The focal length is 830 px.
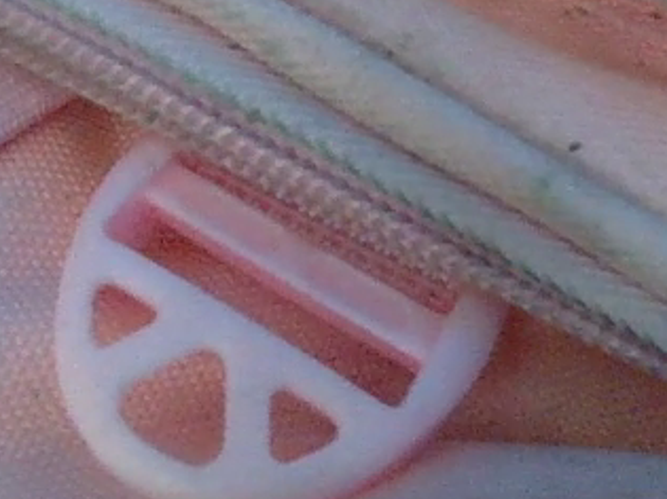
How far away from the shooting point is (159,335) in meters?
0.07

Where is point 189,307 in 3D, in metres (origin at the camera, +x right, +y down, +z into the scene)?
(-0.012, 0.005, 0.067)

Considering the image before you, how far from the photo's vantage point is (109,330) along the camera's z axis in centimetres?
6.9

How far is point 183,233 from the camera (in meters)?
0.07

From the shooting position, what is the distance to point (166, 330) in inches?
2.64

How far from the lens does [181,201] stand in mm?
70

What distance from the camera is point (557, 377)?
0.224 feet

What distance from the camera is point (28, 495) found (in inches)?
2.68

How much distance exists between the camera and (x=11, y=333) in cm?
7.1

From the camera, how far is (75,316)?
0.07 metres

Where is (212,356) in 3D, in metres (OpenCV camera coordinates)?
(-0.010, 0.008, 0.068)
